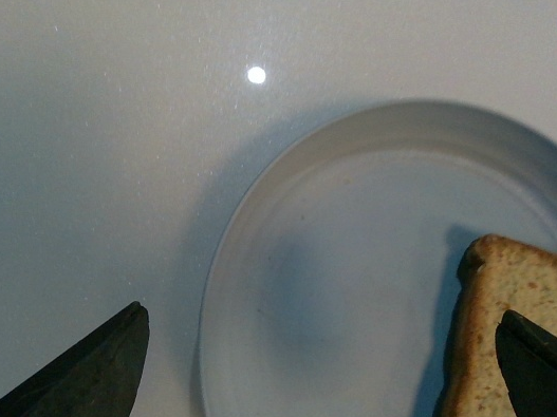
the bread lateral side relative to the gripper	right
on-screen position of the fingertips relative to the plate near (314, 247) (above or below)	below
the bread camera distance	17.0 centimetres
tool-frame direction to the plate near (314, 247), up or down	down
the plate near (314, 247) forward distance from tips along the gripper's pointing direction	7.7 centimetres
